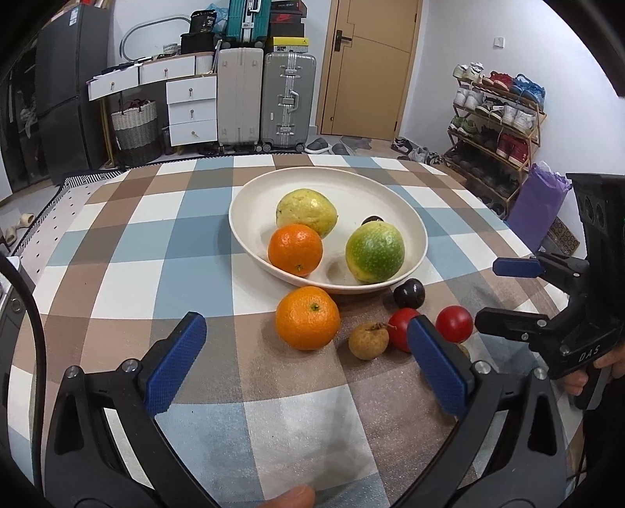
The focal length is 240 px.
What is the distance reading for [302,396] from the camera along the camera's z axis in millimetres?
126

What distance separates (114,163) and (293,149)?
1421mm

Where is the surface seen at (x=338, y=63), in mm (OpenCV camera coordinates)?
(293, -1599, 1669)

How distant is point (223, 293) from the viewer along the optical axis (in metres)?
0.18

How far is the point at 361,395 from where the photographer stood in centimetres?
12.8

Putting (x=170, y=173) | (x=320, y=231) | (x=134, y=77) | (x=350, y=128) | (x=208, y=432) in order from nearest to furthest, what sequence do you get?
(x=208, y=432) → (x=320, y=231) → (x=170, y=173) → (x=134, y=77) → (x=350, y=128)

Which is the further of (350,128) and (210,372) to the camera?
(350,128)

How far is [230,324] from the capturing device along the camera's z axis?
15.9cm

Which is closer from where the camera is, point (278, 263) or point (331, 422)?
point (331, 422)

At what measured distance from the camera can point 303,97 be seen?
55.37 inches

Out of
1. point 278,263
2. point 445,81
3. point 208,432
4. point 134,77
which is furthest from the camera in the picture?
point 445,81

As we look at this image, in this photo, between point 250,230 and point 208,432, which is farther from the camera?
point 250,230

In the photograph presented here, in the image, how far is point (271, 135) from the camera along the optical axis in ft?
5.08

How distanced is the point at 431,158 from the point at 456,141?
0.896ft

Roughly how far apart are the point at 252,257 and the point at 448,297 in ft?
0.59

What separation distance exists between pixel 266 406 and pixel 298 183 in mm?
250

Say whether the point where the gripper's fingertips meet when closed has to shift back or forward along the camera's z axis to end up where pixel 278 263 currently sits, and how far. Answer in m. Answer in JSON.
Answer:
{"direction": "forward", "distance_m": 0.042}

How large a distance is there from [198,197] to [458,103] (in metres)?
1.73

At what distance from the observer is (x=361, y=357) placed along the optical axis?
0.449 feet

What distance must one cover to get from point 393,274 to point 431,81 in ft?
7.86

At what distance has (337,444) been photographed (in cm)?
10.2

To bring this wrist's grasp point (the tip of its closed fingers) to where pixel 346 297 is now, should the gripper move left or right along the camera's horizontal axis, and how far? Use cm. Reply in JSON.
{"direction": "right", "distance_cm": 3.3}

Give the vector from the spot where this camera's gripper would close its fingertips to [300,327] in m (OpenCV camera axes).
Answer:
(-0.003, 0.013, 0.002)

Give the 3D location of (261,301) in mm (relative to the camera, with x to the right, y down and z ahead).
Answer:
(-34, 43, 177)

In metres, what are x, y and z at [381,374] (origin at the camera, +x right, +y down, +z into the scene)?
(0.051, 0.087, 0.139)

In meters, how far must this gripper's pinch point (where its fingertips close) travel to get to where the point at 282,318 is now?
0.02

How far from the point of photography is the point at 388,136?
2280 millimetres
